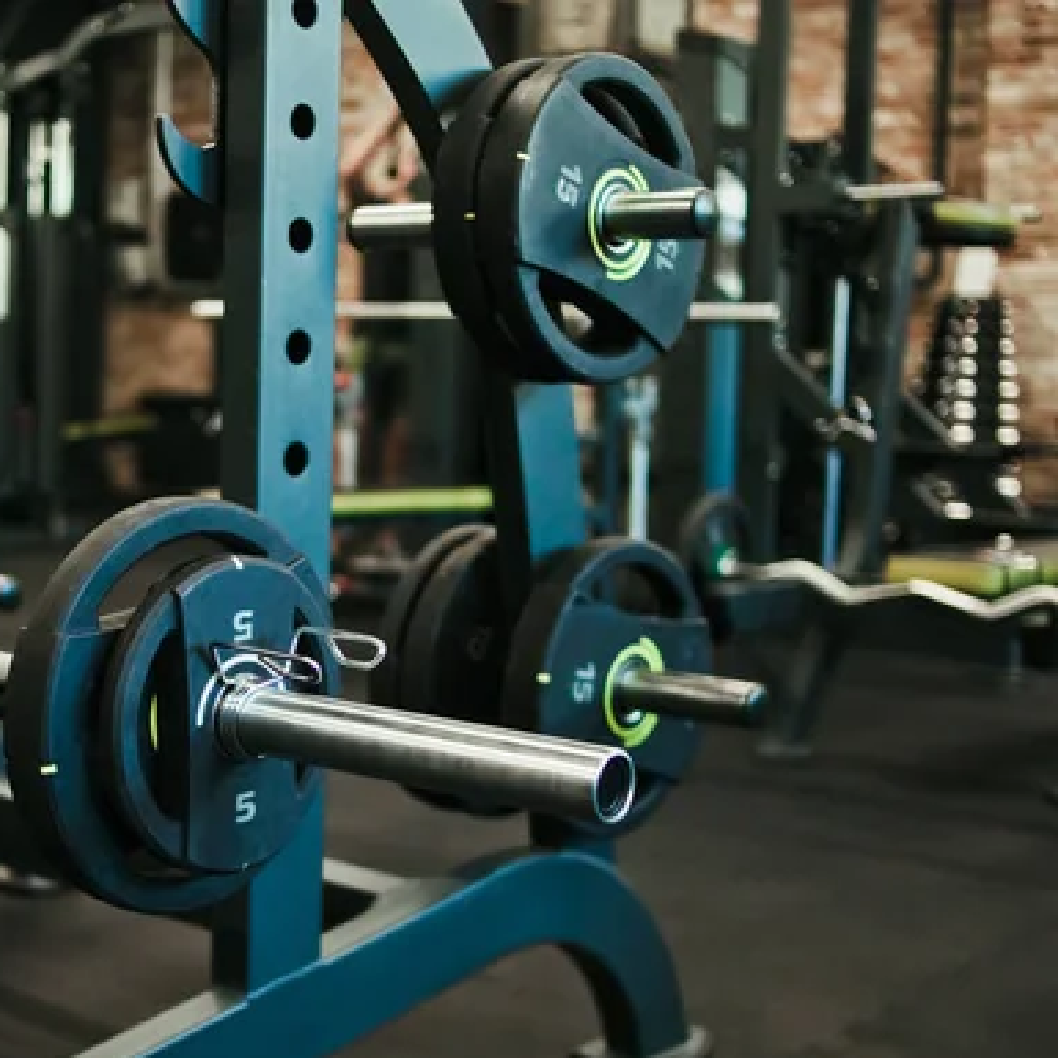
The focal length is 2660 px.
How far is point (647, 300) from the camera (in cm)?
259.6
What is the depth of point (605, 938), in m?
2.84
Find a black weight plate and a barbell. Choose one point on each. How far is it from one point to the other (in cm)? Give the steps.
Black weight plate: pixel (78, 702), depth ≈ 209.3 cm
Barbell: pixel (185, 707), depth ≈ 212.7 cm
Offset across the image ≈ 8.4 cm
Depth offset = 212.7 − 209.3 = 3.4 cm
Straight-line distance = √(offset across the image² + depth offset²) = √(8.4² + 3.4²) = 9.1 cm
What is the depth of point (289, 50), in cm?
234.4
